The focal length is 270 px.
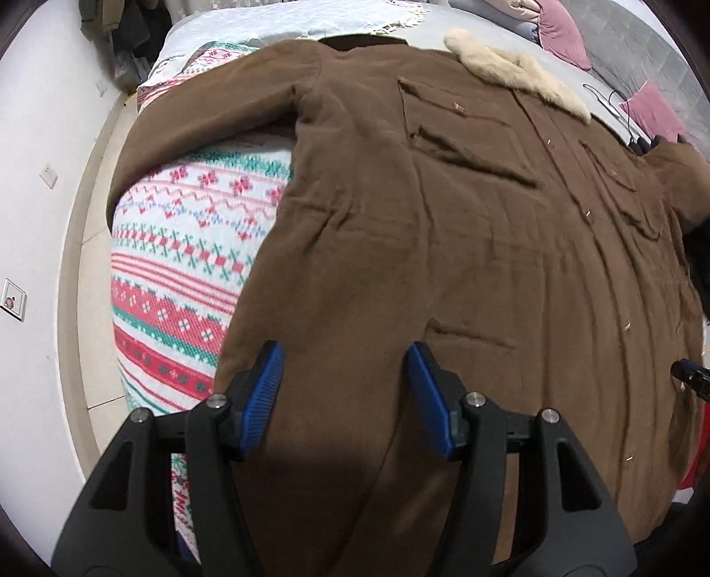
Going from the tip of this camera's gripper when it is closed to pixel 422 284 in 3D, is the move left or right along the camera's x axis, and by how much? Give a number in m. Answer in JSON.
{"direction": "right", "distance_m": 0.037}

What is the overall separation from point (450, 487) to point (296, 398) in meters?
0.081

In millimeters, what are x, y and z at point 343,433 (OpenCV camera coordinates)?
(-1, 62, 98)

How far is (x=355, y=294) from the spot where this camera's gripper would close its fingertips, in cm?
3.1

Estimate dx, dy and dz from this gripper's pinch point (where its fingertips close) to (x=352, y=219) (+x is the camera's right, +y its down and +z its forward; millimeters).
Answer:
(4, -65, 2)

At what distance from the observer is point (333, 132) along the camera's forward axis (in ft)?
0.515

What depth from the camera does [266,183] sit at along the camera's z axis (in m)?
0.170

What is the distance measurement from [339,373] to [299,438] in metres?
0.032

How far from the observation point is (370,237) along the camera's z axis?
0.427 feet

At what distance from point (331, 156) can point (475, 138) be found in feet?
0.440

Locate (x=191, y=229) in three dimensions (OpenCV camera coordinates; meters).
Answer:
(-0.095, -0.031, 0.147)

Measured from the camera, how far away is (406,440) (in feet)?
0.324

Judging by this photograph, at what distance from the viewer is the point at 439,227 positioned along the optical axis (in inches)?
5.45

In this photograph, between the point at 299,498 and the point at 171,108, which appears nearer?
the point at 299,498

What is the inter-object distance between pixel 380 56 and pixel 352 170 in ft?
0.750

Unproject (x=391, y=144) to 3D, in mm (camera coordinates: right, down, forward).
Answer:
(31, -90, 163)

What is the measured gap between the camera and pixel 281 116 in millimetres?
168

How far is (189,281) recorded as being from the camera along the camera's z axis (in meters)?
0.135

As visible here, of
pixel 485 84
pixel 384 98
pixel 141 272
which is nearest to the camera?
pixel 141 272

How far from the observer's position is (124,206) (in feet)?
0.522

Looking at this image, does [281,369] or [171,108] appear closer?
[281,369]

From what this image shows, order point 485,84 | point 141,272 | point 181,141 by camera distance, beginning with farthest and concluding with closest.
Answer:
point 485,84
point 181,141
point 141,272

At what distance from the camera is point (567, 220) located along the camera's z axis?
0.159 metres

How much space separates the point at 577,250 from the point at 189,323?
261mm

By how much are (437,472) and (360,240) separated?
0.114 metres

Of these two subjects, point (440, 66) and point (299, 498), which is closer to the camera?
point (299, 498)

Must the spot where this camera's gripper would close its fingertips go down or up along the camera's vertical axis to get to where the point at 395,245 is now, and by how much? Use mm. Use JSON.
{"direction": "up", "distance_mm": 52}
